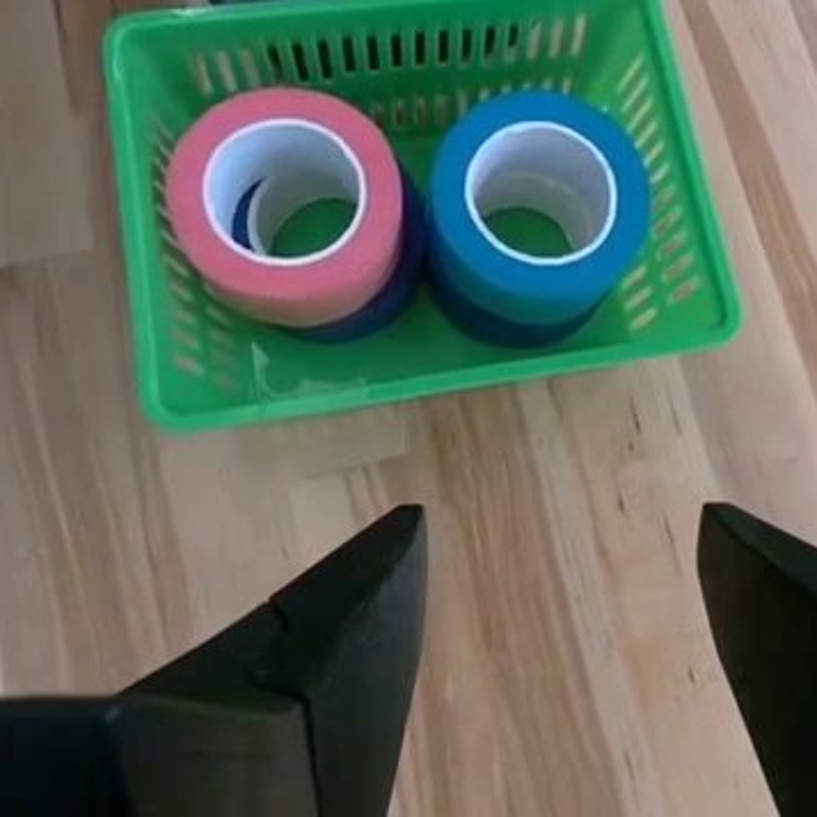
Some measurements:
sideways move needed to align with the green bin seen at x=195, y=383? Left by 9.0 centimetres
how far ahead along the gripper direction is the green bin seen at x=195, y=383 8.6 centimetres
